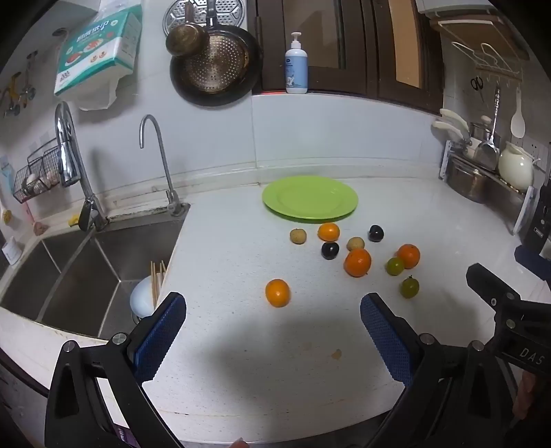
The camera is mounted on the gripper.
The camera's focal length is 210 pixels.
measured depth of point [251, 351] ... 21 cm.
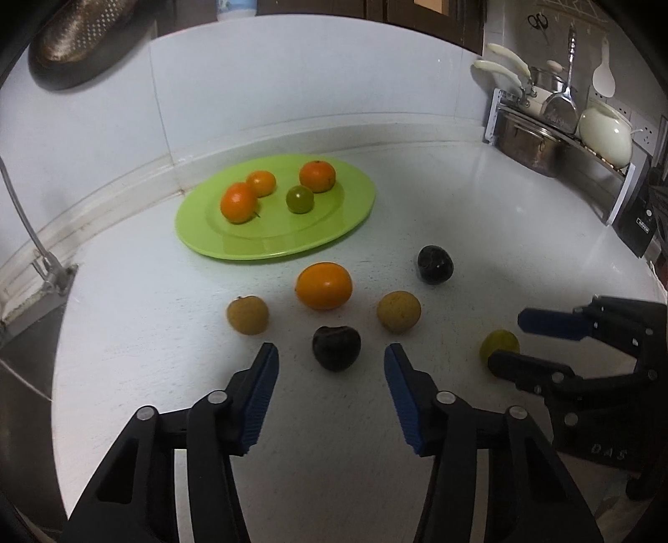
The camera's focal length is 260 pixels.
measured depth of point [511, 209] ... 28 cm.
